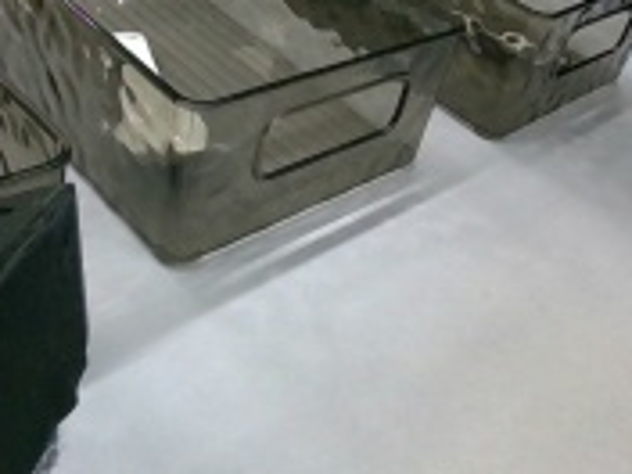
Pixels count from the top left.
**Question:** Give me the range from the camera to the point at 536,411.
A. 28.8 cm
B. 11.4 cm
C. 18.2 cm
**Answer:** A. 28.8 cm

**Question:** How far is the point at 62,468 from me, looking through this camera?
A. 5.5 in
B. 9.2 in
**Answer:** B. 9.2 in

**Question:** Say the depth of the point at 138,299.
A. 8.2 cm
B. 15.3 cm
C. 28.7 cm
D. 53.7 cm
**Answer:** C. 28.7 cm

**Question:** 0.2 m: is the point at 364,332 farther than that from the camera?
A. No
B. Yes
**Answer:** B. Yes

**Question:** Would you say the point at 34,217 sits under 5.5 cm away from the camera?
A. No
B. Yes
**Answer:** A. No

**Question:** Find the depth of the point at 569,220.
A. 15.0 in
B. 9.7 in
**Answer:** A. 15.0 in

